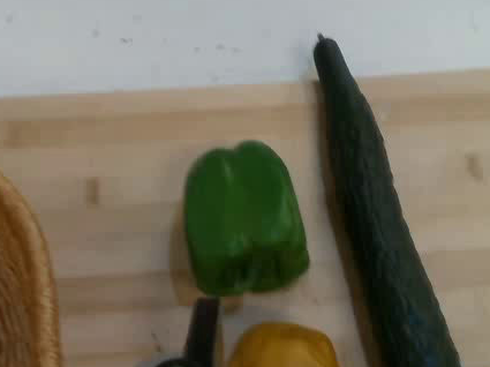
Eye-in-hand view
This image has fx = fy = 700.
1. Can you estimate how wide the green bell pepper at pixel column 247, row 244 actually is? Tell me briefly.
About 6.2 cm.
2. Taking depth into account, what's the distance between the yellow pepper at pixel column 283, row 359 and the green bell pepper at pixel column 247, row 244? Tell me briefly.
Somewhere around 6.2 cm.
